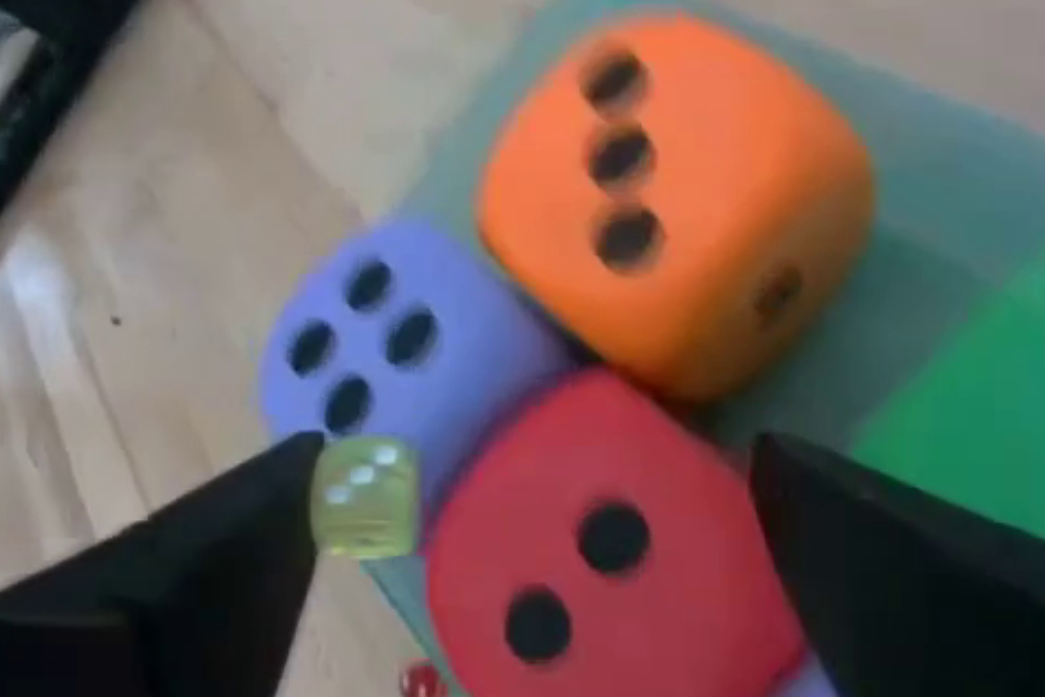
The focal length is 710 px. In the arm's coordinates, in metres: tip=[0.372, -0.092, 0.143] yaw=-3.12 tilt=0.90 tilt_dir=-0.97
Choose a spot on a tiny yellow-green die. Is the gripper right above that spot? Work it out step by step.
Tiny yellow-green die: pixel (364, 470)
Going straight down, the gripper lands at: (660, 500)
Gap right in the image ≈ -0.015 m
Gap up in the image ≈ -0.003 m
Image right, in the arm's axes = (cos(yaw), sin(yaw)) = (cos(-3.12), sin(-3.12)) = (-1.000, -0.022)
Image up, in the arm's axes = (-sin(yaw), cos(yaw)) = (0.022, -1.000)
Move = gap right * image right + gap up * image up = -0.015 * (-1.000, -0.022) + (-0.003) * (0.022, -1.000) = (0.015, 0.003) m
New position = tip + move = (0.372, -0.092) + (0.015, 0.003) = (0.387, -0.089) m
Distance to move = sqrt(0.015^2 + 0.003^2) = 0.015 m
Lined up (within 0.02 m)? 0.015 < 0.02, so yes
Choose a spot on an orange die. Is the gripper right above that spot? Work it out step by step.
Orange die: pixel (677, 184)
Going straight down, the gripper lands at: (660, 500)
Gap right in the image ≈ 0.014 m
Gap up in the image ≈ 0.070 m
Image right, in the arm's axes = (cos(yaw), sin(yaw)) = (cos(-3.12), sin(-3.12)) = (-1.000, -0.022)
Image up, in the arm's axes = (-sin(yaw), cos(yaw)) = (0.022, -1.000)
Move = gap right * image right + gap up * image up = 0.014 * (-1.000, -0.022) + 0.070 * (0.022, -1.000) = (-0.012, -0.070) m
New position = tip + move = (0.372, -0.092) + (-0.012, -0.070) = (0.360, -0.162) m
Distance to move = sqrt((-0.012)^2 + (-0.070)^2) = 0.071 m
Lined up (within 0.02 m)? 0.071 >= 0.02, so no
